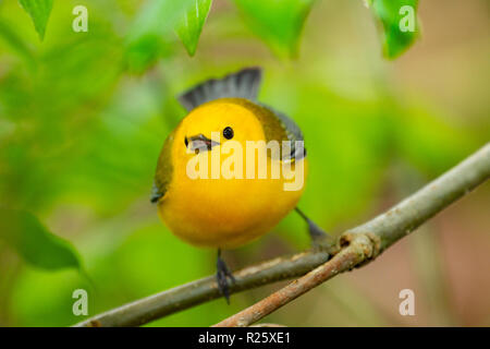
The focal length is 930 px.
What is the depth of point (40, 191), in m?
0.38
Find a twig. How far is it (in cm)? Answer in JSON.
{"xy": [206, 290], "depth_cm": 32.8}
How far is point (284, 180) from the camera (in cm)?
32.2
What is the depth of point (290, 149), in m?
0.33
